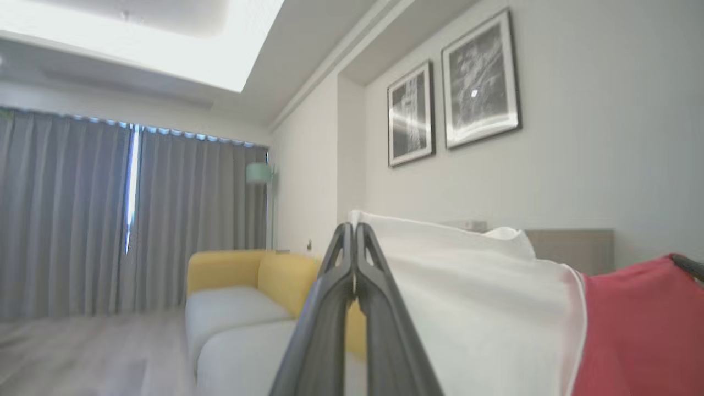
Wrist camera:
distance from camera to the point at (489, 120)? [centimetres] 133.5 centimetres
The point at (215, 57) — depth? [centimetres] 238.7 centimetres
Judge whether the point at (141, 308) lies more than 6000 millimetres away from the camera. nope
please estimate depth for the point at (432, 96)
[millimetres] 1670 millimetres
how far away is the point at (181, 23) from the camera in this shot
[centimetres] 200.9 centimetres
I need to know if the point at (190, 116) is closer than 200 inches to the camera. yep
